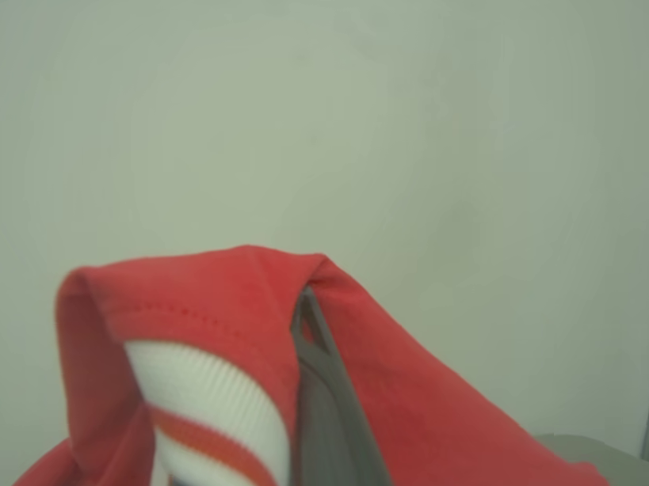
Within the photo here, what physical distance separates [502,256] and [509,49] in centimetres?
38.1

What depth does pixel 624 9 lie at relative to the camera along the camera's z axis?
2.807 ft

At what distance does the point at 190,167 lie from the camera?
0.578 meters

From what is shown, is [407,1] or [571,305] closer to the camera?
[407,1]

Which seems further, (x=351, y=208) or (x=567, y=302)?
(x=567, y=302)

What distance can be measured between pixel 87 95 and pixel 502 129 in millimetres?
699

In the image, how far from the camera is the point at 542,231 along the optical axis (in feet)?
2.708

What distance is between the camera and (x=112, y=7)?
0.524 meters

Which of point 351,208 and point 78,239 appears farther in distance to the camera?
point 351,208

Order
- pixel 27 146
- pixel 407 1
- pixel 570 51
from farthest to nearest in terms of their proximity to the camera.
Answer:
pixel 570 51, pixel 407 1, pixel 27 146

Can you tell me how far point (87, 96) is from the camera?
1.707 ft

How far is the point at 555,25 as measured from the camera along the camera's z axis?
0.789m

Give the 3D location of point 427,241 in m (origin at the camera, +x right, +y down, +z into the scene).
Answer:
(0.188, -0.001, 0.733)

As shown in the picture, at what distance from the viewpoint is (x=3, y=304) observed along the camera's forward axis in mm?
491

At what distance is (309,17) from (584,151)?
628mm

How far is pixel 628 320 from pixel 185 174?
1.053 m

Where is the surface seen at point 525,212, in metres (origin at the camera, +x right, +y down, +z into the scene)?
(0.400, -0.060, 0.807)

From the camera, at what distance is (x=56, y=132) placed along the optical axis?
1.665ft

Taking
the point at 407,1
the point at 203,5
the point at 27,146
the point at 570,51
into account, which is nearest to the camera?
the point at 27,146

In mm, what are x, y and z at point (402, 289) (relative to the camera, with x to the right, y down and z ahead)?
(142, 86, 718)

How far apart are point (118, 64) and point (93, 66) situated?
1.23 inches

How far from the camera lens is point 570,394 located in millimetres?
897

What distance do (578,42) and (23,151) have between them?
0.989 meters
